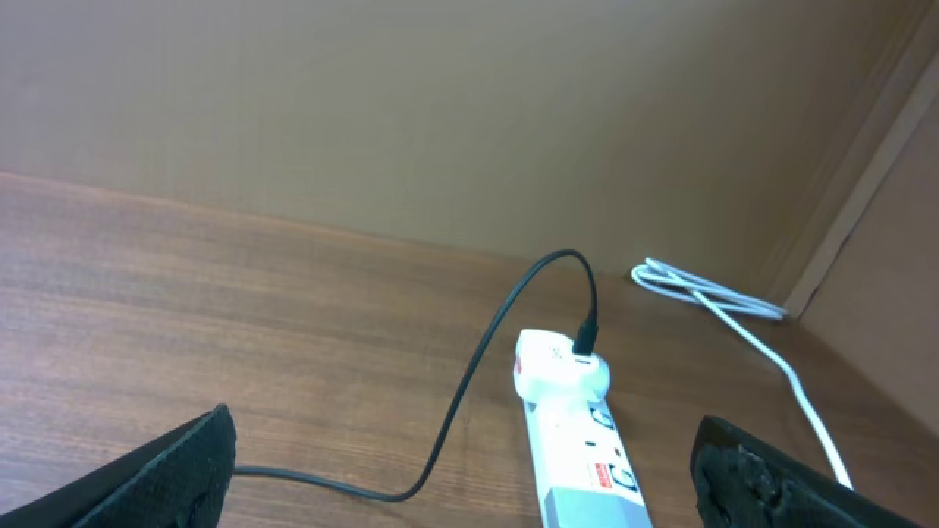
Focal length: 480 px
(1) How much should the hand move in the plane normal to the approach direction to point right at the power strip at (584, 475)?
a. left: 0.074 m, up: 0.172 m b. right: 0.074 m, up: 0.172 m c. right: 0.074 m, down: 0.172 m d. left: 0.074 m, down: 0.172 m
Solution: c.
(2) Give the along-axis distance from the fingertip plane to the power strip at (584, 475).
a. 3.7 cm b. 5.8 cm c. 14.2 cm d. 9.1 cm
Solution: c.
